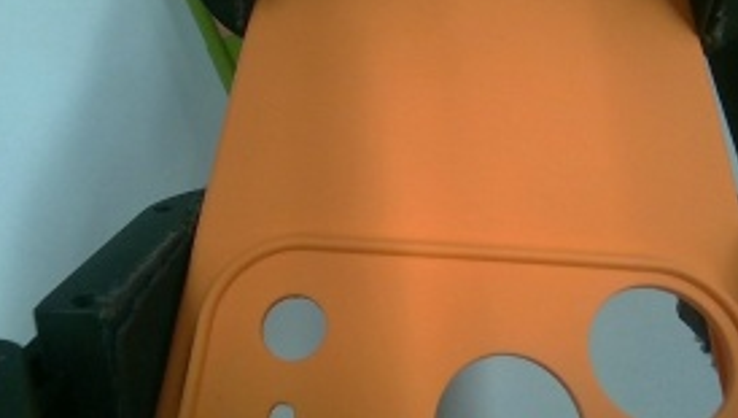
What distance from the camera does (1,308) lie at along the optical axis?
18.0 cm

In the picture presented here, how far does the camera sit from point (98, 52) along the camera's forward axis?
0.707 ft

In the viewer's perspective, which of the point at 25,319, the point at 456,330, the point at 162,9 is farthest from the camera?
the point at 162,9

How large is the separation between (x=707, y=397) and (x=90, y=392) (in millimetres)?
167

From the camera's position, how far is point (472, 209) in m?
0.075

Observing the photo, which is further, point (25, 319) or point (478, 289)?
point (25, 319)

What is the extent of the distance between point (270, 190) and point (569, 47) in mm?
50

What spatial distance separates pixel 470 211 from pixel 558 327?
18mm

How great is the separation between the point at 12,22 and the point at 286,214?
20.2cm

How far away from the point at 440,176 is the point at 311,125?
0.78 inches

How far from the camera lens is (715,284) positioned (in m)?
0.073

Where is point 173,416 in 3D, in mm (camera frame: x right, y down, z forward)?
(-23, 25, 72)

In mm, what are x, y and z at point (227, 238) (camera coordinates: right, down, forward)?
(-18, 4, 77)

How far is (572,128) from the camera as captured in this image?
0.264 ft

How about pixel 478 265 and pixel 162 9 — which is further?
pixel 162 9

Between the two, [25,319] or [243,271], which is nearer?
[243,271]

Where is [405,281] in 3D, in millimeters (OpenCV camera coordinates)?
(5, 9, 71)

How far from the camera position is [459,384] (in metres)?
0.170

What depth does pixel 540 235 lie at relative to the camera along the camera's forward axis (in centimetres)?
7.3

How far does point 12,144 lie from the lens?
0.202 m

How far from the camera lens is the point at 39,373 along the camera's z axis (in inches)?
2.62

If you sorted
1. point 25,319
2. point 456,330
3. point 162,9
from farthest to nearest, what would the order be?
point 162,9
point 25,319
point 456,330
